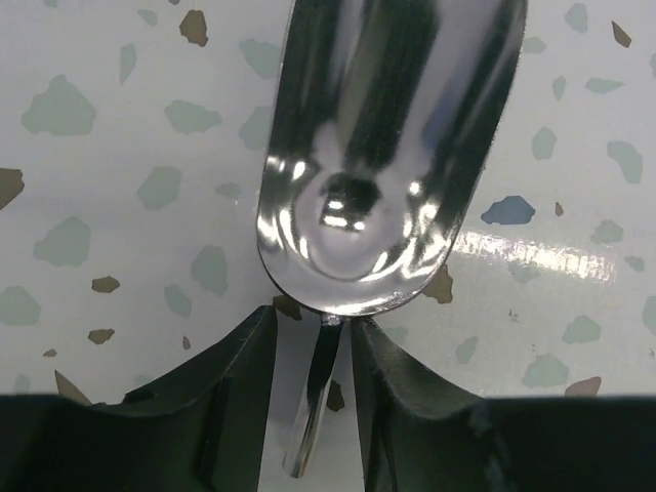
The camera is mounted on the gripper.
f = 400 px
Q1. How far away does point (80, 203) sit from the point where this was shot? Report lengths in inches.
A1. 6 in.

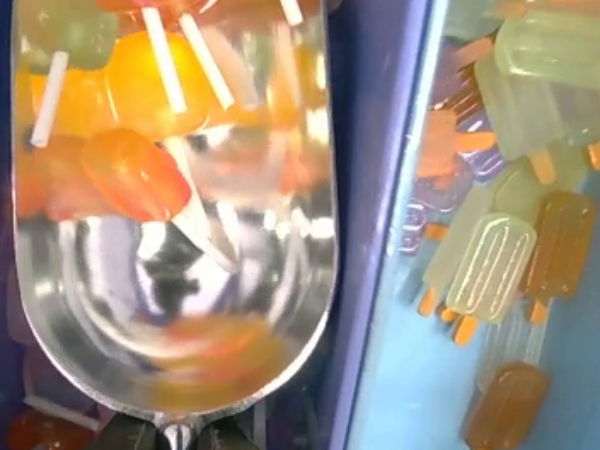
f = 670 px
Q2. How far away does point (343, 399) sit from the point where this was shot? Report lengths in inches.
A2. 5 in.

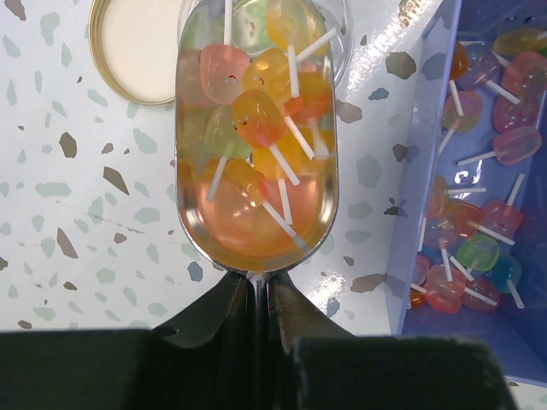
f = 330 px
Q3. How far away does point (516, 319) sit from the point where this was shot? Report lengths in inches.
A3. 7 in.

